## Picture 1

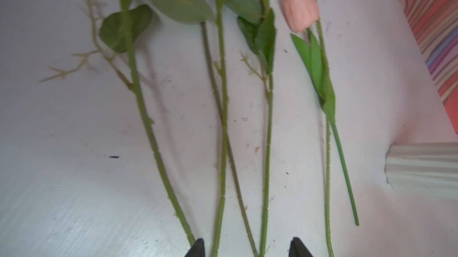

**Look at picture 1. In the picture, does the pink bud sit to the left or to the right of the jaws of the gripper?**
right

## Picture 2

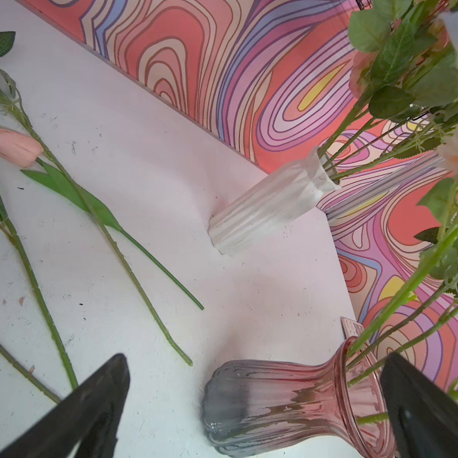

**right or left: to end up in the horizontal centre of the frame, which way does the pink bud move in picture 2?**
right

